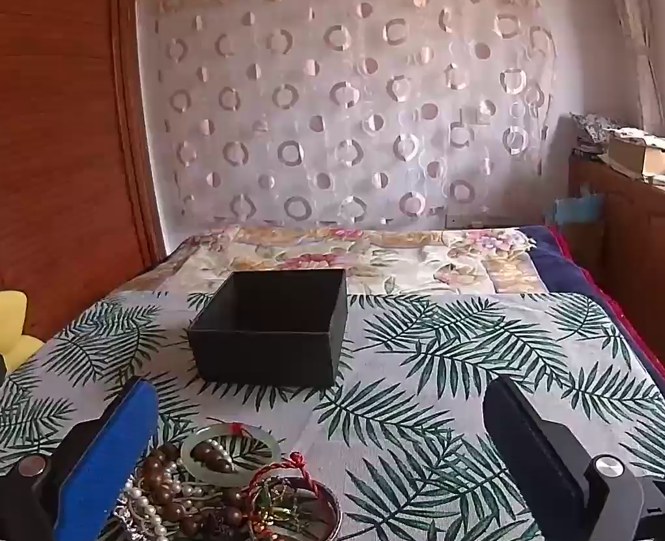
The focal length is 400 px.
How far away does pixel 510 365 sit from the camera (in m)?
0.334

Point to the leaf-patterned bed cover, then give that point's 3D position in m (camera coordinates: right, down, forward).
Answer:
(454, 365), at (0.110, 0.085, 0.345)

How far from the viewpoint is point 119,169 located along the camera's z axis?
124.5cm

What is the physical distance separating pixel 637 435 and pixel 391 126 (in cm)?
201.8

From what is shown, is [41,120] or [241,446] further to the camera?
[41,120]

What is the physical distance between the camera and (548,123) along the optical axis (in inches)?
73.75

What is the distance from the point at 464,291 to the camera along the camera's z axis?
3.500ft

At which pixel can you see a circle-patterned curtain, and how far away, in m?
(356, 104), 2.007 m

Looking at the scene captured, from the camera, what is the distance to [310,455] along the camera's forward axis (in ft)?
0.870

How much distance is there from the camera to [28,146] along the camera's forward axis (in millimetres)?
817

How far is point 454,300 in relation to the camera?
17.88 inches

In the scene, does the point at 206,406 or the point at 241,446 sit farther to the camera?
the point at 206,406

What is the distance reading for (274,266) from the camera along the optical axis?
1.348m

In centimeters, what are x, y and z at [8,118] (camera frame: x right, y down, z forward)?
(-83.0, -39.2, 72.3)

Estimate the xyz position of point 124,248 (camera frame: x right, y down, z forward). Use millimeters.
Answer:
(-738, -80, 1293)

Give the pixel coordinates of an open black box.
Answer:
(275, 329)

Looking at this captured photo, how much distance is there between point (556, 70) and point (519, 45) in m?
0.253

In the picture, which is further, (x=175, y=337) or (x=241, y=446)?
(x=175, y=337)

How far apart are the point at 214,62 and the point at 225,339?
2.144 metres

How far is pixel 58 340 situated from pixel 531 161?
2.214 meters
